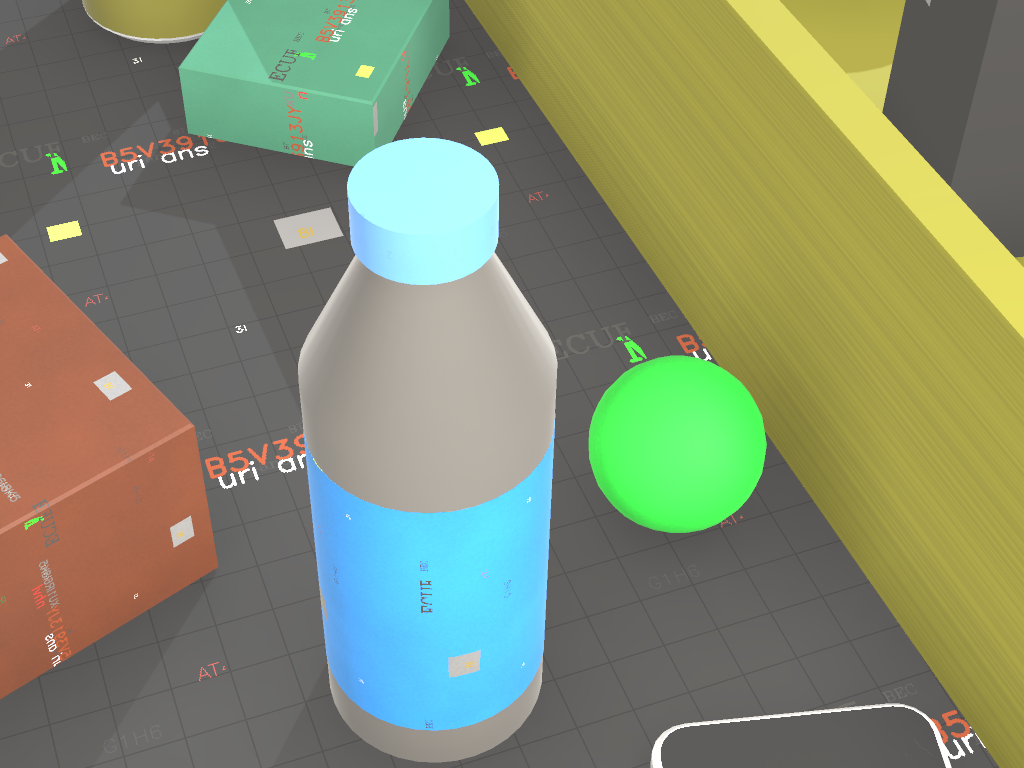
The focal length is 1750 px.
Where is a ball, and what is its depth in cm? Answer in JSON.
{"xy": [677, 444], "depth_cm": 46.3}
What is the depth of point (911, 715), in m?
0.447
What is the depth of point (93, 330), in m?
0.467
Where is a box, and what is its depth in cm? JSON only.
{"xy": [312, 73], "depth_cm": 59.7}
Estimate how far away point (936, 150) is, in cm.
55.7
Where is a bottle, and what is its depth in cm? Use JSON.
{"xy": [430, 462], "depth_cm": 36.2}
